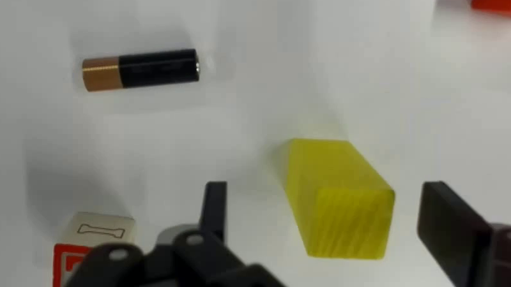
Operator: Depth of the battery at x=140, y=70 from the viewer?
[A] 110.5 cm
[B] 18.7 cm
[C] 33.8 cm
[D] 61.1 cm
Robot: B
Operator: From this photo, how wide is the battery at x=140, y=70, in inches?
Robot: 0.5 in.
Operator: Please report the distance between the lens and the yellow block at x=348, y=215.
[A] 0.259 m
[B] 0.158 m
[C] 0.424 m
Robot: B
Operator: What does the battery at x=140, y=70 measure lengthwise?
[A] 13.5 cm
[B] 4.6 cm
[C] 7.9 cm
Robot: B
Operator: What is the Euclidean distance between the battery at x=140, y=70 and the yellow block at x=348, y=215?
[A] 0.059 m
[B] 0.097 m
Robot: B
